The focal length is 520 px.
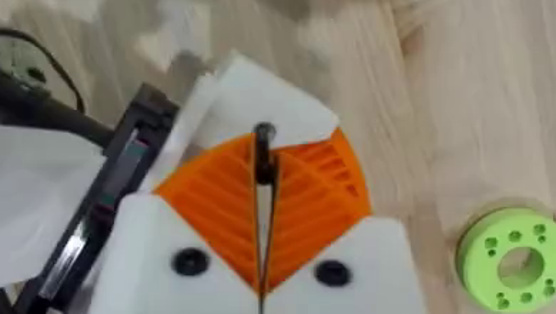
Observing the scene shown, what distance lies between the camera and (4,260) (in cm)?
17.2

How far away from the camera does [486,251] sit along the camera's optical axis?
1.393 feet

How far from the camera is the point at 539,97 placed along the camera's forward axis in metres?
0.411

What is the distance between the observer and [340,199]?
0.562 feet

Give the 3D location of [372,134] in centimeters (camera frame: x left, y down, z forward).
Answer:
(-7.3, -1.7, 40.8)

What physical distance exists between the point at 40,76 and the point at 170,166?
0.748ft

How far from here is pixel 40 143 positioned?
0.568 feet

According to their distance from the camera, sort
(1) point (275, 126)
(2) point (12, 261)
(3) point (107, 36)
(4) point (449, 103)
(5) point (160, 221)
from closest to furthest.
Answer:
(5) point (160, 221), (2) point (12, 261), (1) point (275, 126), (3) point (107, 36), (4) point (449, 103)

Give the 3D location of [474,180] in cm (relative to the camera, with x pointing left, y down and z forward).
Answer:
(-15.5, 1.8, 42.7)

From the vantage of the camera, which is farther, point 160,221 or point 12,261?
point 12,261

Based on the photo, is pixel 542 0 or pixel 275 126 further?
pixel 542 0

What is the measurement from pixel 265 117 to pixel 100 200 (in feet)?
0.245

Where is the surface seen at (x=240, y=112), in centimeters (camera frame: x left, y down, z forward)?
(1.6, -1.9, 21.4)

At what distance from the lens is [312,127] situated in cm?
22.6

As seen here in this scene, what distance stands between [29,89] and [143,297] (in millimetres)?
129

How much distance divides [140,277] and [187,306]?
0.016 meters

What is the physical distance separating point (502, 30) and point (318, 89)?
14.2 cm

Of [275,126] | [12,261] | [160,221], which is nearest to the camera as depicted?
[160,221]

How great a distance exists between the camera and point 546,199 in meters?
0.438

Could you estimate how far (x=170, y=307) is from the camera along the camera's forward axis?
124 mm

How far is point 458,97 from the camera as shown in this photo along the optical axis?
405 mm

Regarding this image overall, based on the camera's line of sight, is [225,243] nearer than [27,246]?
Yes

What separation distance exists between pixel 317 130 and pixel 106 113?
8.59 inches
